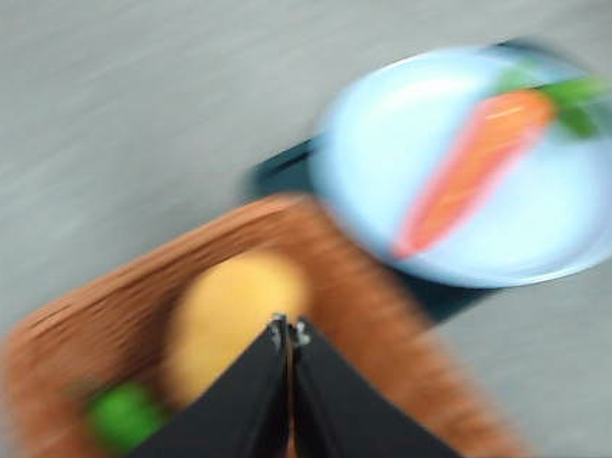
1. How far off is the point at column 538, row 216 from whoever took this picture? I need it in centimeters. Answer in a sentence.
The point at column 538, row 216 has a depth from the camera of 43.8 centimeters.
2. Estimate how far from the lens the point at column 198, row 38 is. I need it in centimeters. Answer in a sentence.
The distance from the camera to the point at column 198, row 38 is 55.9 centimeters.
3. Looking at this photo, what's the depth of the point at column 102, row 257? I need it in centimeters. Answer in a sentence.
Measured from the camera, the point at column 102, row 257 is 44.0 centimeters away.
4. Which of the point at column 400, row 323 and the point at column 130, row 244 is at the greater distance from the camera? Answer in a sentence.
Looking at the point at column 400, row 323 and the point at column 130, row 244, the one further back is the point at column 130, row 244.
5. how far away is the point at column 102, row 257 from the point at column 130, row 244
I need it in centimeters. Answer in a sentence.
The straight-line distance between the point at column 130, row 244 and the point at column 102, row 257 is 2.0 centimeters.
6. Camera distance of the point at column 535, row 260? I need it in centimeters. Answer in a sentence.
Relative to the camera, the point at column 535, row 260 sits at a depth of 42.0 centimeters.
